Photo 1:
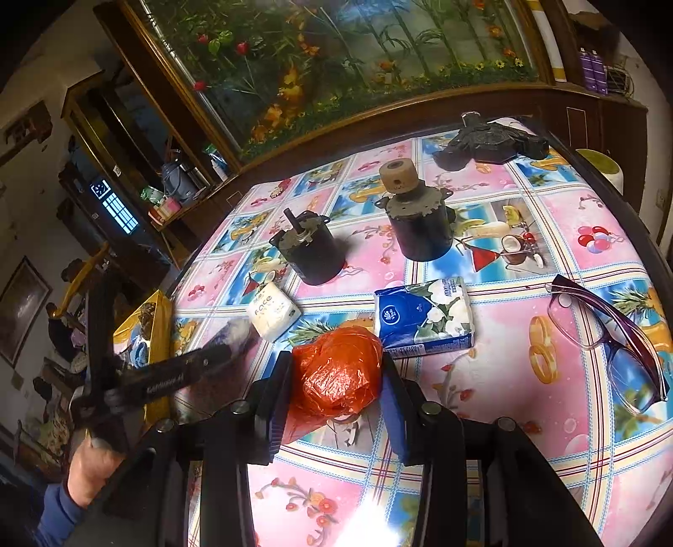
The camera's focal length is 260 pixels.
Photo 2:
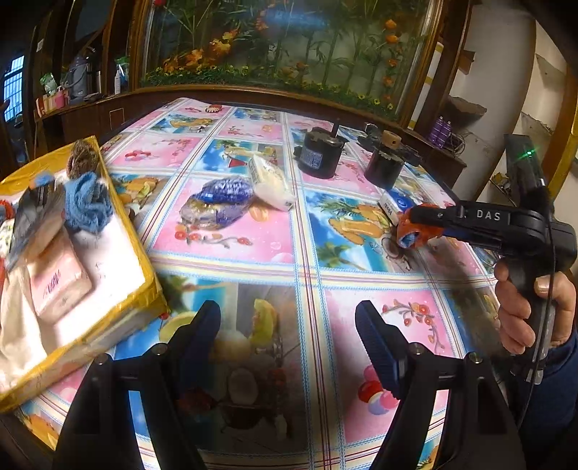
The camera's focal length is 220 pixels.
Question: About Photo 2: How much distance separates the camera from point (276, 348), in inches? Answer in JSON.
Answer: {"answer_in": 5.4}

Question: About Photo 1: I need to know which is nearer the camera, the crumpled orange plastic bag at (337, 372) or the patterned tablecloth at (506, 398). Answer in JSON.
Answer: {"answer": "crumpled orange plastic bag"}

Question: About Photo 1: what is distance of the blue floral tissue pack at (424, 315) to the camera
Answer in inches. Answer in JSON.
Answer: {"answer_in": 7.0}

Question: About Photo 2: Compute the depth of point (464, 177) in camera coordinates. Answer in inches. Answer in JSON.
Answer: {"answer_in": 51.3}

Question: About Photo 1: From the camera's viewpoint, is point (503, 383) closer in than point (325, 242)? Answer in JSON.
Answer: {"answer": true}

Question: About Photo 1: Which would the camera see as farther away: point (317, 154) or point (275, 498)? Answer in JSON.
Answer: {"answer": "point (317, 154)"}

